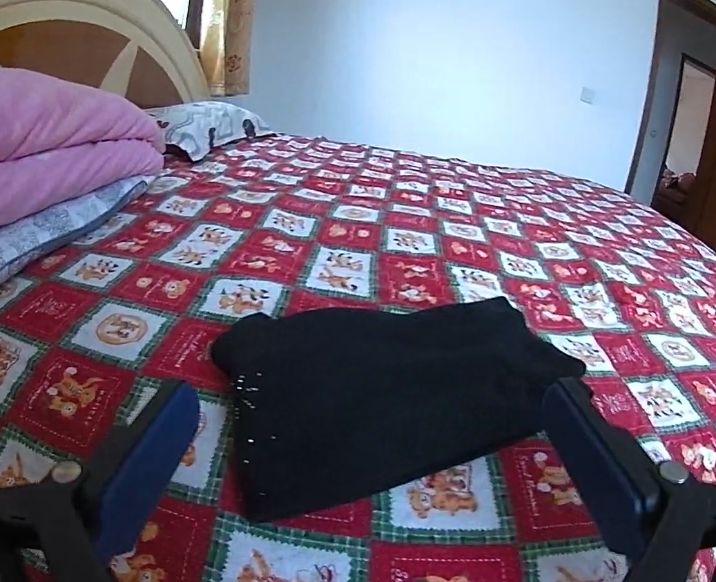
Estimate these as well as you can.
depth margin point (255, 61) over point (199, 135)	1.130 meters
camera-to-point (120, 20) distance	0.892 meters
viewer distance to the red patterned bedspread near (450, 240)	0.689 meters
